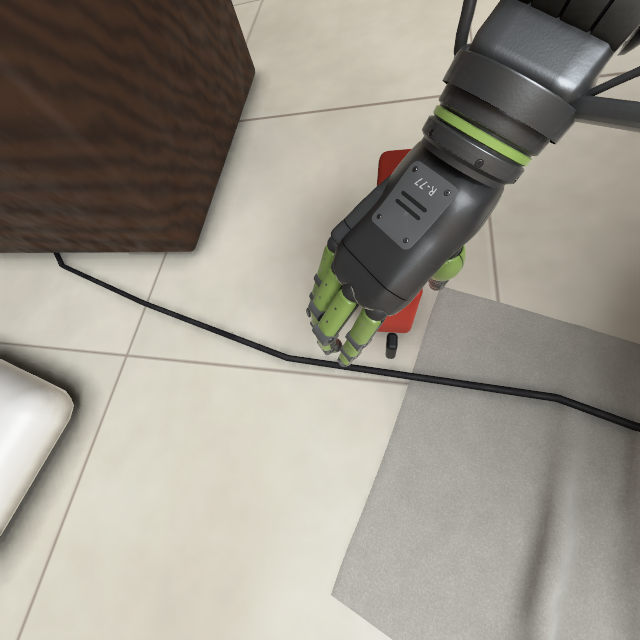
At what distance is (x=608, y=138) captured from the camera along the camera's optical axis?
460mm

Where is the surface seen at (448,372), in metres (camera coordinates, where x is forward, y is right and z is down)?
(0.374, 0.174, 0.071)

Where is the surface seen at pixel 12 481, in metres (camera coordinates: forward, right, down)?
(0.386, -0.430, 0.226)

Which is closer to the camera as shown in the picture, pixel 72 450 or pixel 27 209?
pixel 72 450

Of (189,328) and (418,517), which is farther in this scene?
(189,328)

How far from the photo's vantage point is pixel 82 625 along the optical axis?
13.75 inches

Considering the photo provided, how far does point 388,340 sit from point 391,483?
0.193 meters

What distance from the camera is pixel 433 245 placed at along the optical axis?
15.7 centimetres

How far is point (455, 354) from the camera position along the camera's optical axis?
0.381 metres

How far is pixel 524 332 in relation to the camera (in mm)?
374

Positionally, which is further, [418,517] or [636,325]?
[636,325]

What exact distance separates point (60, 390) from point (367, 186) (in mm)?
632

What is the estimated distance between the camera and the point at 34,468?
1.344 feet

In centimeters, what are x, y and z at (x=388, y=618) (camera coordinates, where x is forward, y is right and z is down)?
(29.5, 7.3, 31.9)

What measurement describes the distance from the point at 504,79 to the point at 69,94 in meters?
0.448

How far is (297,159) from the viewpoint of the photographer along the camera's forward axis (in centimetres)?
58.9

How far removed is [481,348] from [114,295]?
65.7 cm

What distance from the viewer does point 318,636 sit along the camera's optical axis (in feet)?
0.990

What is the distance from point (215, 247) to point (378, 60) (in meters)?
0.603

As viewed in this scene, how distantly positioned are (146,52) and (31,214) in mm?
338

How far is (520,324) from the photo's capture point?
37.9cm

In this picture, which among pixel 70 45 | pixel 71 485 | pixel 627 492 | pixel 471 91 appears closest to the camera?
pixel 471 91

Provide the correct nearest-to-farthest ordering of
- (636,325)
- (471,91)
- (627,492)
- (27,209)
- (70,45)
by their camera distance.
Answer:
(471,91) → (627,492) → (70,45) → (636,325) → (27,209)
